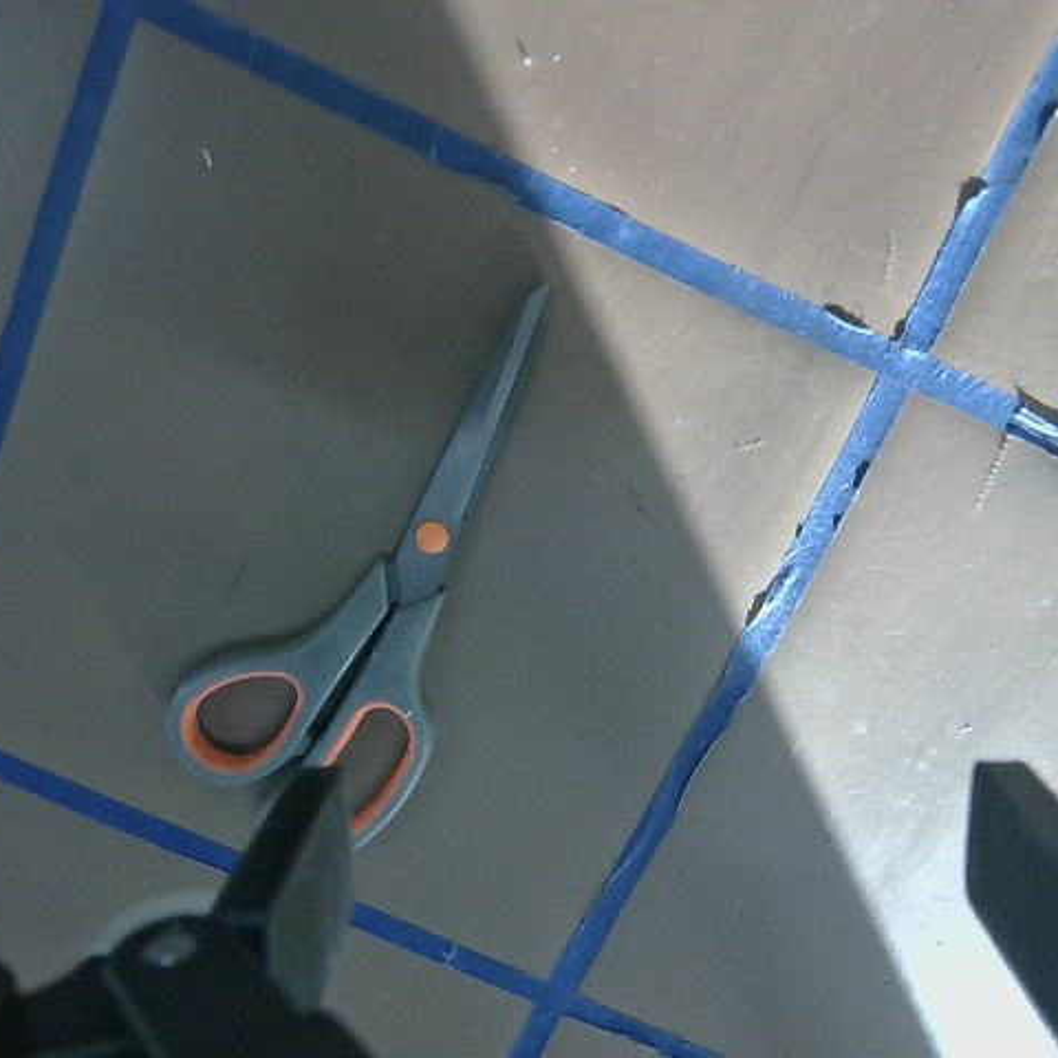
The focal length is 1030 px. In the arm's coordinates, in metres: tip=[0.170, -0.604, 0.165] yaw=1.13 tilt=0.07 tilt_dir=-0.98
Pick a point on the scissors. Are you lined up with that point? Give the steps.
Scissors: at (325, 693)
Going straight down, the gripper lands at: (651, 518)
Gap right in the picture ≈ -0.101 m
Gap up in the picture ≈ -0.054 m
Picture right, in the arm's axes = (cos(yaw), sin(yaw)) = (cos(1.13), sin(1.13)) = (0.427, 0.904)
Picture up, in the arm's axes = (-sin(yaw), cos(yaw)) = (-0.904, 0.427)
Move = gap right × picture right + gap up × picture up = -0.101 × (0.427, 0.904) + (-0.054) × (-0.904, 0.427) = (0.006, -0.114) m
Goal = tip + move = (0.170, -0.604) + (0.006, -0.114) = (0.176, -0.718) m
Length of the move = √(0.006² + (-0.114)²) = 0.114 m
Lined up (within 0.02 m)? 0.114 ≥ 0.02, so no
